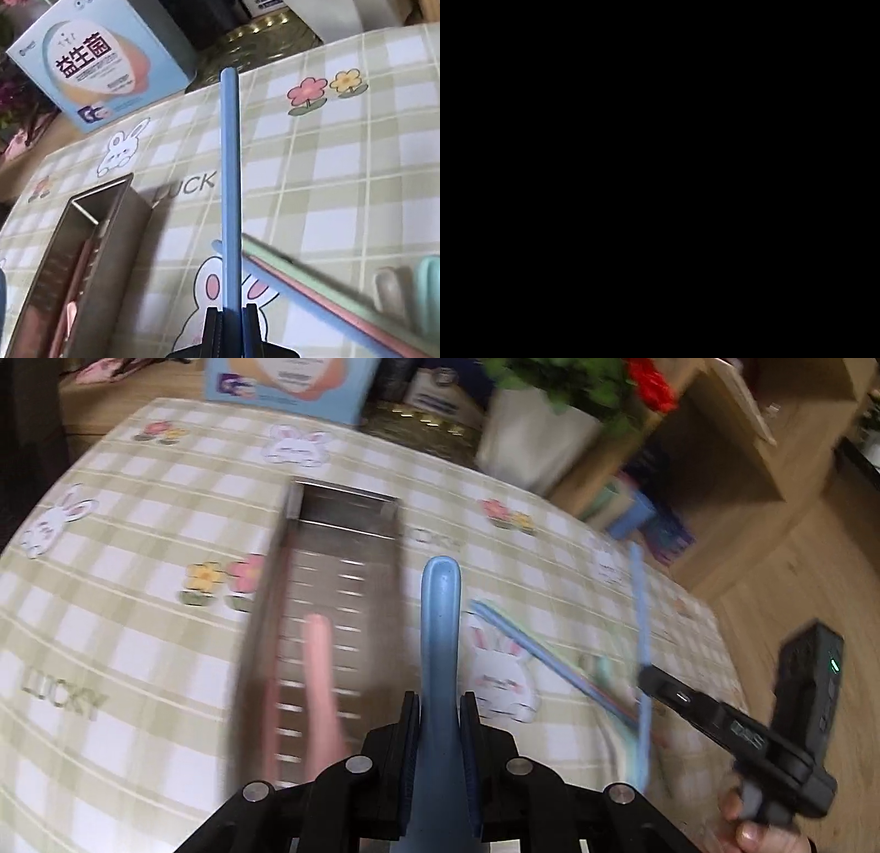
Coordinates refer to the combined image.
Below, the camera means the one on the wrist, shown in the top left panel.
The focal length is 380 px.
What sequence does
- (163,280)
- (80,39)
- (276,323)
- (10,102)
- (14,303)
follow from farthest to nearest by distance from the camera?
(10,102) → (80,39) → (14,303) → (163,280) → (276,323)

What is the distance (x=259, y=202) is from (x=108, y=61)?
0.41m

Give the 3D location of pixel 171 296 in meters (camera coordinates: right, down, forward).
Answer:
(-0.036, 0.085, 0.267)

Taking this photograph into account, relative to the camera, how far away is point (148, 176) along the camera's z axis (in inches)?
15.93

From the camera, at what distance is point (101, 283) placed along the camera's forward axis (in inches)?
10.70

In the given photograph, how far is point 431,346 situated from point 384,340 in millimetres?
24

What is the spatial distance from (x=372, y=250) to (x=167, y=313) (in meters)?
0.15

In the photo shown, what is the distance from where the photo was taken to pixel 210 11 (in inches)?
24.02

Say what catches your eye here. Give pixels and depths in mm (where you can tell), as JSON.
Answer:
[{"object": "blue chopstick", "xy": [231, 204], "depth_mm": 126}, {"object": "steel tray", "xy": [108, 215]}]

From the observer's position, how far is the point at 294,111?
13.45 inches

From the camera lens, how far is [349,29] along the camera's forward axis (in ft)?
1.24

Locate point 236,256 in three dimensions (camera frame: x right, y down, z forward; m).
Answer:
(0.005, 0.025, 0.120)

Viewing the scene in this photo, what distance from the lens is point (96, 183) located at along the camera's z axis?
0.47 meters

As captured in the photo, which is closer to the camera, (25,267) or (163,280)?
(163,280)

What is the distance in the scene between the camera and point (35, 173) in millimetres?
656

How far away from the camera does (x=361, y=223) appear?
0.22 m

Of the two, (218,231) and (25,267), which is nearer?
(218,231)

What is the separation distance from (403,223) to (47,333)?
0.30 metres
